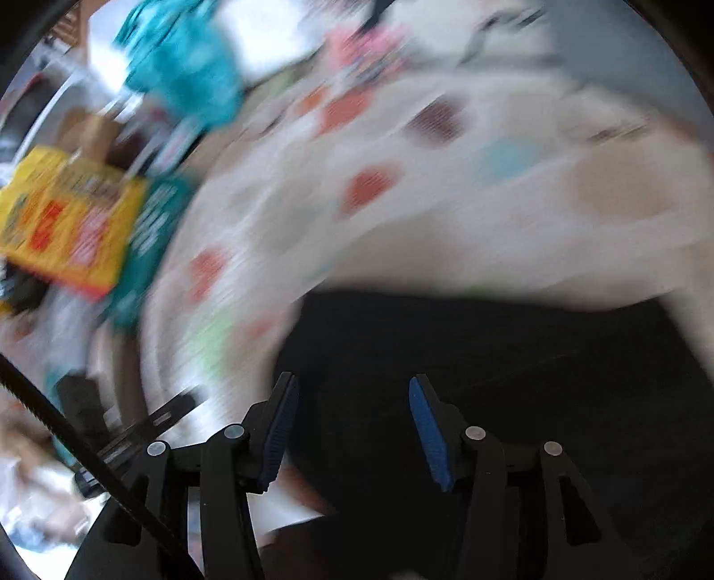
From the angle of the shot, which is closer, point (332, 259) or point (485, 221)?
point (485, 221)

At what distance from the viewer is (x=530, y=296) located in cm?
15.6

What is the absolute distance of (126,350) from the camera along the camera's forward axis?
1.374ft

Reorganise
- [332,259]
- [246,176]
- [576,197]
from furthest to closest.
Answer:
[246,176] → [332,259] → [576,197]

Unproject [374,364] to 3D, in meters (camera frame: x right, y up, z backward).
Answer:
(0.015, -0.040, -0.191)

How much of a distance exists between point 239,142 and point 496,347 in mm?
503

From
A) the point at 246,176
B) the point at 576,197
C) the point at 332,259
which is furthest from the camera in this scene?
the point at 246,176

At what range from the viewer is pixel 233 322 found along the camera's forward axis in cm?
30.0

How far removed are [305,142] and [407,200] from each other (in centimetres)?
22.4

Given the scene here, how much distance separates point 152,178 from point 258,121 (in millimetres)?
264

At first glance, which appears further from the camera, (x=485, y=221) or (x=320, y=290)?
(x=320, y=290)

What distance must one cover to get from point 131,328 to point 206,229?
0.904 feet

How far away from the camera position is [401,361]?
7.17 inches

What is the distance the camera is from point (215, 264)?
36.0 centimetres

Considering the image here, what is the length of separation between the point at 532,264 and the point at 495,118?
0.587 ft

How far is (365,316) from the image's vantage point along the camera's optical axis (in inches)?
8.17

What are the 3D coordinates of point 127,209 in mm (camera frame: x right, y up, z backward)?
(-453, 197, -387)

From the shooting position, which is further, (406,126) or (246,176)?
(246,176)

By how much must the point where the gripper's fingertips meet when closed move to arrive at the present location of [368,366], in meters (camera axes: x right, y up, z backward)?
(0.010, -0.006, -0.063)

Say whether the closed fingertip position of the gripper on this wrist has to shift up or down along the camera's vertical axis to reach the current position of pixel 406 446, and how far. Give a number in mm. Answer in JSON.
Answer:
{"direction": "down", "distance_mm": 54}

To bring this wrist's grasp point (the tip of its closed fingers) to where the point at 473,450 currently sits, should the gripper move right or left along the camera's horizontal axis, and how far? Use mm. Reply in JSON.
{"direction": "right", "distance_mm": 34}

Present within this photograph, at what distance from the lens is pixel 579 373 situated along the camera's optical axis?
12.0cm

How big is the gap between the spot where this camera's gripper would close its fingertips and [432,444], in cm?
5.6

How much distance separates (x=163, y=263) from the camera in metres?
0.41

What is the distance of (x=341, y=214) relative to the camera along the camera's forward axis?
0.28 m

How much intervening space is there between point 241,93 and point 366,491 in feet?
2.31

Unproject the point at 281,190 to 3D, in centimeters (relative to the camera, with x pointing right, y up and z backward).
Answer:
(-9.7, 15.9, -34.2)
